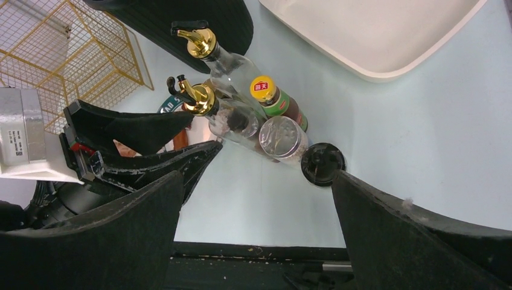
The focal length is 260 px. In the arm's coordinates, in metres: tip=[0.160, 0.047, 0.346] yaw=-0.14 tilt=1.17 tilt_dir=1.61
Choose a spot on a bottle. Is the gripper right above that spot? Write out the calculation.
Bottle: pixel (279, 105)
Spot straight below the gripper: (331, 200)
Offset right in the image ≈ -0.045 m
Offset up in the image ≈ 0.124 m
Image right, in the arm's axes = (cos(yaw), sin(yaw)) = (cos(-0.14), sin(-0.14)) = (0.990, -0.140)
Image up, in the arm's axes = (-sin(yaw), cos(yaw)) = (0.140, 0.990)
Move = offset right × image right + offset up × image up = -0.045 × (0.990, -0.140) + 0.124 × (0.140, 0.990) = (-0.027, 0.129) m
New position = tip + move = (0.160, 0.047) + (-0.027, 0.129) = (0.133, 0.176) m
Length of the move = √((-0.027)² + 0.129²) = 0.132 m
Lined up (within 0.02 m)? 0.132 ≥ 0.02, so no
